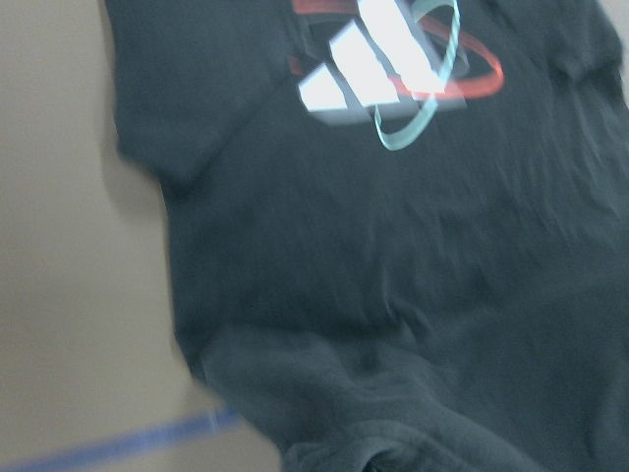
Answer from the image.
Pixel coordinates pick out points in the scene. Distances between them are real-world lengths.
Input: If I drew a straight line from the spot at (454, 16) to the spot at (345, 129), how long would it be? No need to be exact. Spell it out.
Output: One hundred seventy-nine millimetres
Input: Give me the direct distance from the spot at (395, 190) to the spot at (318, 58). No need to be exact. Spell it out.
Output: One hundred twenty-eight millimetres
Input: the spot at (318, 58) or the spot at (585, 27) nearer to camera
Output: The spot at (318, 58)
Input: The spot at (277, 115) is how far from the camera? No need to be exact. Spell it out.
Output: Three hundred sixty-four millimetres
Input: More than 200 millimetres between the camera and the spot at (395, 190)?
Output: Yes
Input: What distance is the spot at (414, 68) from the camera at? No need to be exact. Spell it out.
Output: Four hundred twenty-one millimetres
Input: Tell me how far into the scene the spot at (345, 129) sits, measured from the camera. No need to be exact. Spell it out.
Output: Three hundred eighty-five millimetres
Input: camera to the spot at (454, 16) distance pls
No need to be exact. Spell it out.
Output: Four hundred forty-seven millimetres
